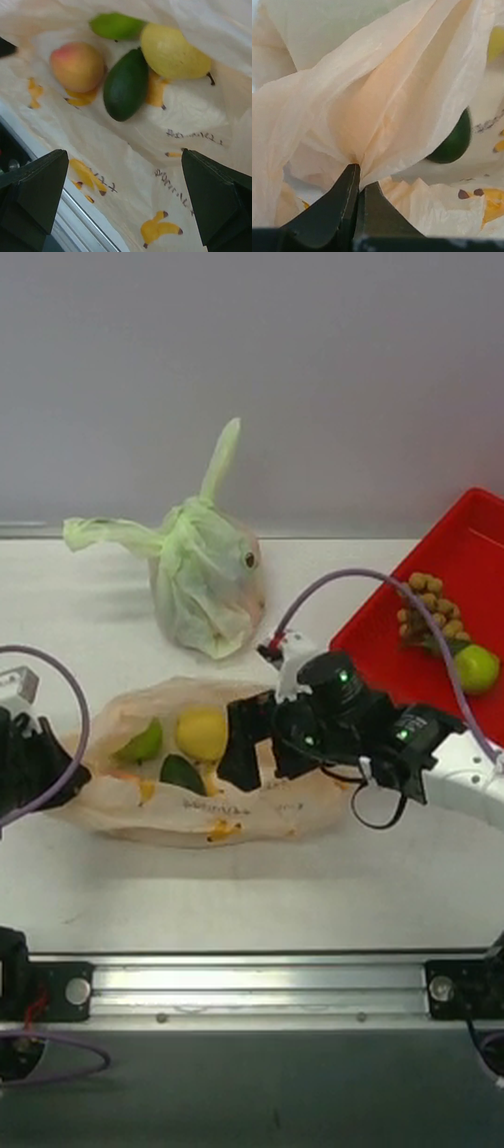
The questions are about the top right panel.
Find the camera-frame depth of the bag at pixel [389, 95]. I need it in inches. Relative to the camera, the bag at pixel [389, 95] sits at a depth of 6.2 inches.
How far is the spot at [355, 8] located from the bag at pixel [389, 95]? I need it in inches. From the spot at [355, 8] to the bag at pixel [389, 95] it is 5.0 inches.
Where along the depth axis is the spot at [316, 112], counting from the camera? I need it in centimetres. The spot at [316, 112] sits 15.9 centimetres from the camera.
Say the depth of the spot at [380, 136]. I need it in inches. The distance between the lens and the spot at [380, 136] is 6.1 inches.
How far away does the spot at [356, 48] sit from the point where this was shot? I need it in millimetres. In this image, the depth of the spot at [356, 48] is roughly 165 millimetres.
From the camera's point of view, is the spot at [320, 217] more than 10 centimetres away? no
